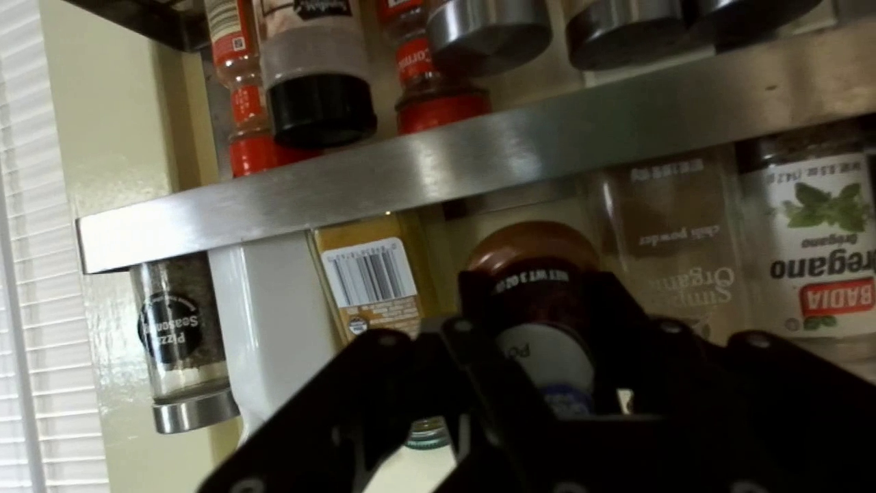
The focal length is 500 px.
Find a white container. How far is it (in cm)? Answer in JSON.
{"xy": [270, 322], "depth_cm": 20.5}
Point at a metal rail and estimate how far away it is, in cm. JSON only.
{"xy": [479, 164], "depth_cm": 16.0}
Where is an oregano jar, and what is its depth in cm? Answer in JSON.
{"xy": [814, 246], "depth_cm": 16.1}
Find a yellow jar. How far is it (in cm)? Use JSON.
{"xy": [373, 273], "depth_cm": 19.2}
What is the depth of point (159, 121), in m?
0.284
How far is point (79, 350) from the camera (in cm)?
45.4
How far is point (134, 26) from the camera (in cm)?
26.5
